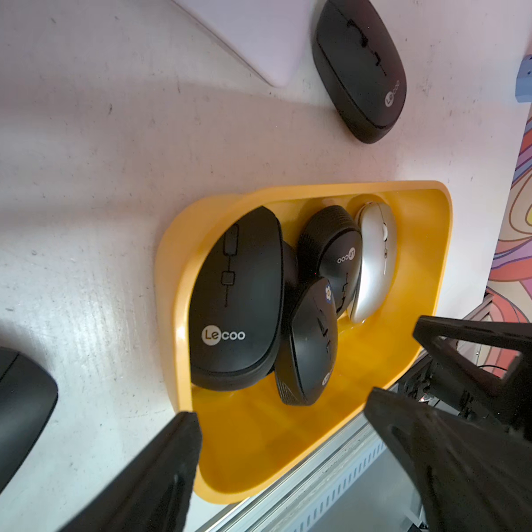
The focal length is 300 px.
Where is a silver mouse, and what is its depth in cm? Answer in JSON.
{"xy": [374, 218], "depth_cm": 25.8}
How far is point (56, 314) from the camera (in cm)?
14.0
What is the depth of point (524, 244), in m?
0.631
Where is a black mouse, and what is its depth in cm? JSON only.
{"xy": [356, 56], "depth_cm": 19.4}
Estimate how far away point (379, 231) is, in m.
0.261
